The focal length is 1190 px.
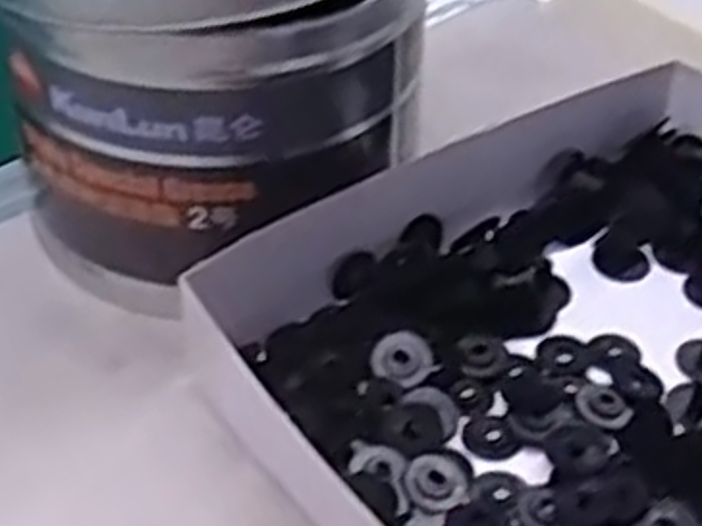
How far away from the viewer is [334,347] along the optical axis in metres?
0.352

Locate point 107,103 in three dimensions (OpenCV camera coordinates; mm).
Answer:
(-64, -43, 328)

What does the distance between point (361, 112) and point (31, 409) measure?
0.425 feet

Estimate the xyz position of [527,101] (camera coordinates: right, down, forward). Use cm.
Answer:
(6.9, -6.4, 46.2)

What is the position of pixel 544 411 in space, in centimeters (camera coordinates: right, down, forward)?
(5.6, 4.3, 33.8)

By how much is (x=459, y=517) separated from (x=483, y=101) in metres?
0.200

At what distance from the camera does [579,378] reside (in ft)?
1.155

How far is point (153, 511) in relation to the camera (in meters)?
0.317

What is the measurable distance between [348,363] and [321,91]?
0.082 m

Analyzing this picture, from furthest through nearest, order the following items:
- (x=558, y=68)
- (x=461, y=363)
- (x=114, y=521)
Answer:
(x=558, y=68) > (x=461, y=363) > (x=114, y=521)

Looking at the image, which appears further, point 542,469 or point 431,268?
point 431,268

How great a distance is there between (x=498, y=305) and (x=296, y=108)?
86mm

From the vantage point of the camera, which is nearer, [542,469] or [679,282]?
[542,469]

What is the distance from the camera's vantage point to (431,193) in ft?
1.281

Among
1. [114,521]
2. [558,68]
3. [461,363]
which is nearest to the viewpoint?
[114,521]

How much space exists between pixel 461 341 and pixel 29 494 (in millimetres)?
127

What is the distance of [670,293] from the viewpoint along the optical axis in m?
0.382

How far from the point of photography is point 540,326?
1.202ft

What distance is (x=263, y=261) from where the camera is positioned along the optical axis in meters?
0.375

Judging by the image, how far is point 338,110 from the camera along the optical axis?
36.6 centimetres

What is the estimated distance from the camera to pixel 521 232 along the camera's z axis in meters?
0.389

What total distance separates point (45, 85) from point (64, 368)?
8.2cm
